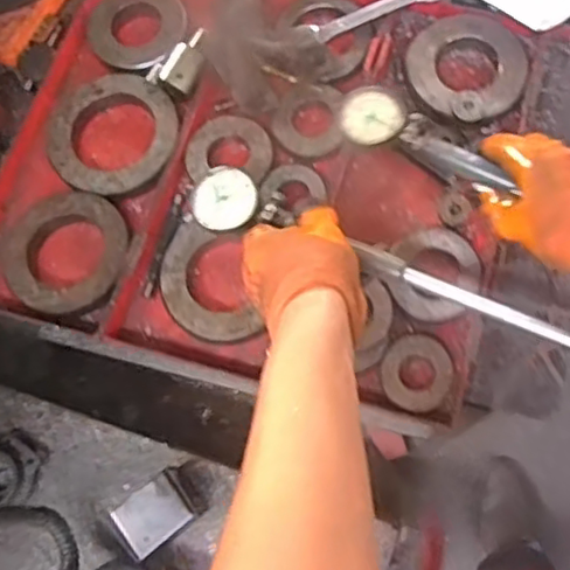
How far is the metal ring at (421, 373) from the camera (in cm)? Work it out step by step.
Opposite edges: (417, 333), (417, 414)
Physical size: about 6.8 cm
Size in pixels = 414 - 333 = 81 px
Focal length: about 740 px
Depth = focal length * physical size / size in pixels = 740 * 6.8 / 81 = 62.1 cm
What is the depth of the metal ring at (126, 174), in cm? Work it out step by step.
Opposite edges: (44, 135), (178, 134)
Physical size: about 12.4 cm
Size in pixels = sqrt((178 - 44)^2 + (135 - 134)^2) = 134 px
Depth = focal length * physical size / size in pixels = 740 * 12.4 / 134 = 68.5 cm
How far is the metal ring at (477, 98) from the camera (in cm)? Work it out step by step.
Opposite edges: (403, 66), (530, 66)
Physical size: about 12.1 cm
Size in pixels = 530 - 403 = 127 px
Depth = focal length * physical size / size in pixels = 740 * 12.1 / 127 = 70.5 cm
